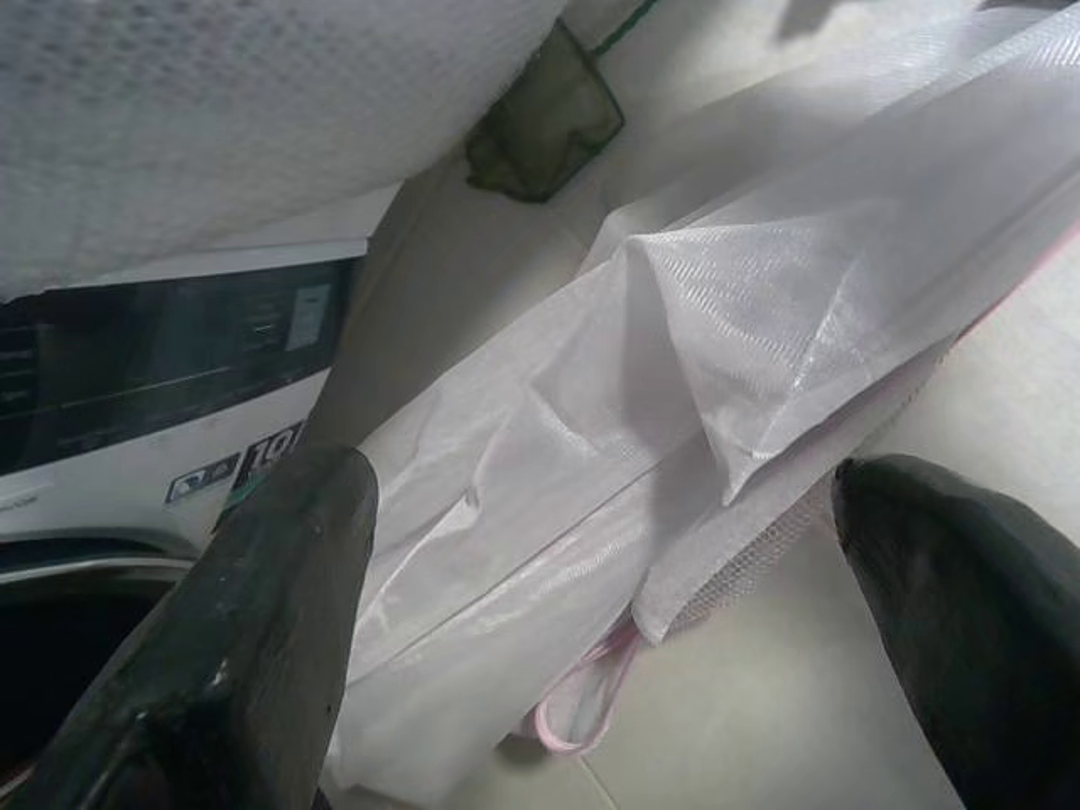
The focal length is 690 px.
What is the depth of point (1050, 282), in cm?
32.2
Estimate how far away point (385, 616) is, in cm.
41.5
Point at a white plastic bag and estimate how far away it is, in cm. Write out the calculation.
Pixel: (586, 473)
Edge pixels: (594, 267), (797, 501)
Span in pixels = √((797 - 594)² + (501 - 267)²) = 310 px
Physical span ≈ 14.8 cm
Distance = focal length · physical span / span in pixels = 690 · 14.8 / 310 = 32.9 cm
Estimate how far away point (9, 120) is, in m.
0.157
